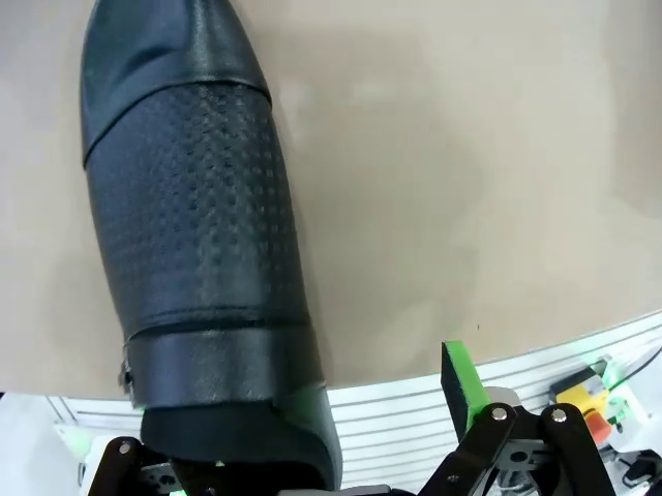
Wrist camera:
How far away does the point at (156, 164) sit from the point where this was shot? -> 108 millimetres
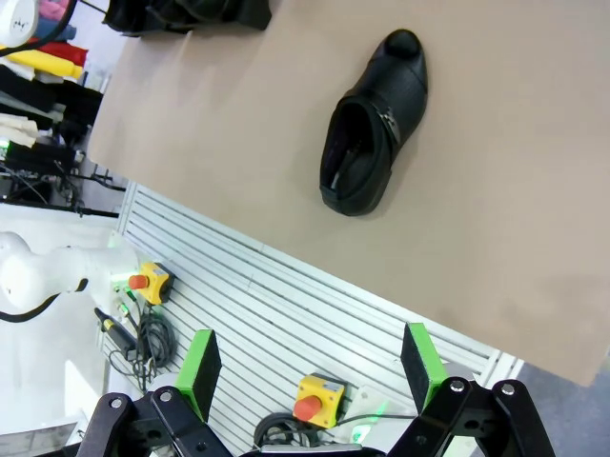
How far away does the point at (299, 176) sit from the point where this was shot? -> 509 millimetres
